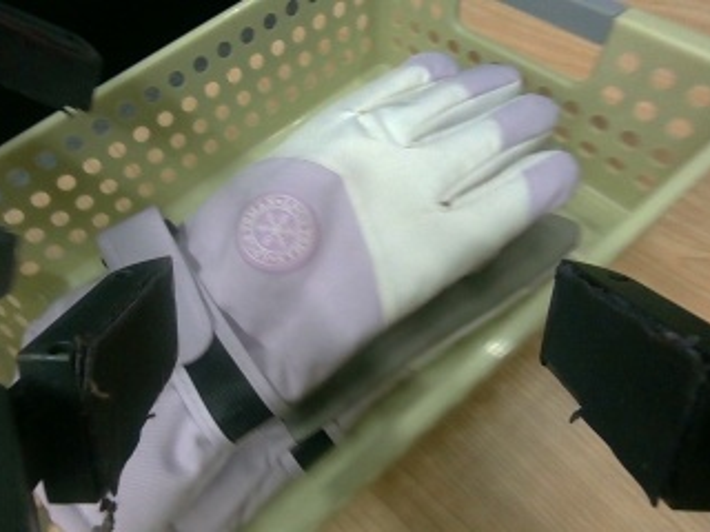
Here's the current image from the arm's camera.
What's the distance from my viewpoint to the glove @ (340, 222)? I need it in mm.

The glove @ (340, 222) sits about 177 millimetres away.

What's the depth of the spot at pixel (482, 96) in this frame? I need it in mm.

The camera is 212 millimetres from the spot at pixel (482, 96).

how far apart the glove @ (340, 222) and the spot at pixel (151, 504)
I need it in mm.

The distance is about 112 millimetres.

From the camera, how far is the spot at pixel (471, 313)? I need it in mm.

Maybe 207 millimetres.

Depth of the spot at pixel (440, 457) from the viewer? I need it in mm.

Roughly 200 millimetres.

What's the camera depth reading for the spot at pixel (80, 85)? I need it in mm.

Estimated at 158 millimetres.

